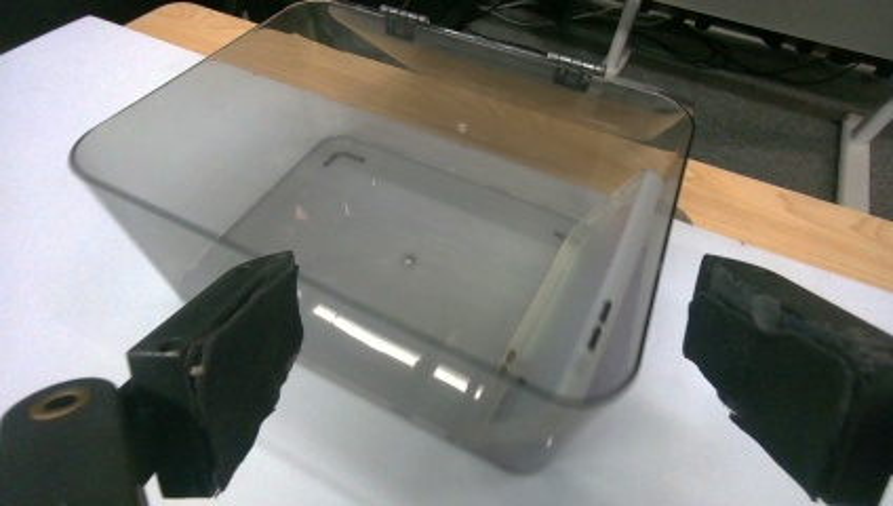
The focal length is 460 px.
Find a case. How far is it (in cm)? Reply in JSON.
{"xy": [375, 142], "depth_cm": 33.9}
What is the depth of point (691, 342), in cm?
8.8
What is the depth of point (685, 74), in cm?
154.2
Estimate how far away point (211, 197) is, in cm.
26.1
